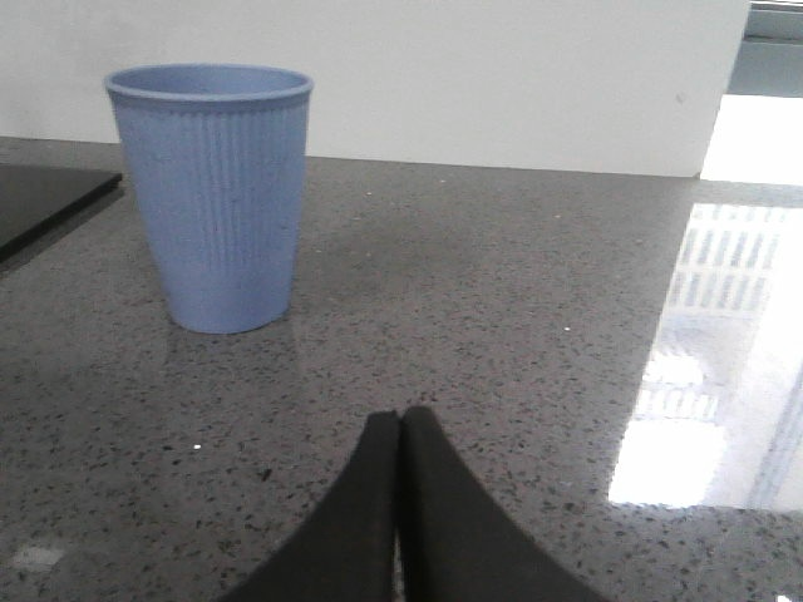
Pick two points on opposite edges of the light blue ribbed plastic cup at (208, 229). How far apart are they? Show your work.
Physical size ≈ 12.2 cm
Edge pixels: (208, 64), (208, 331)
Size in pixels = 331 - 64 = 267 px
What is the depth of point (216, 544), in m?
0.181
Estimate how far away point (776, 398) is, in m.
0.258
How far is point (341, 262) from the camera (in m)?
0.358
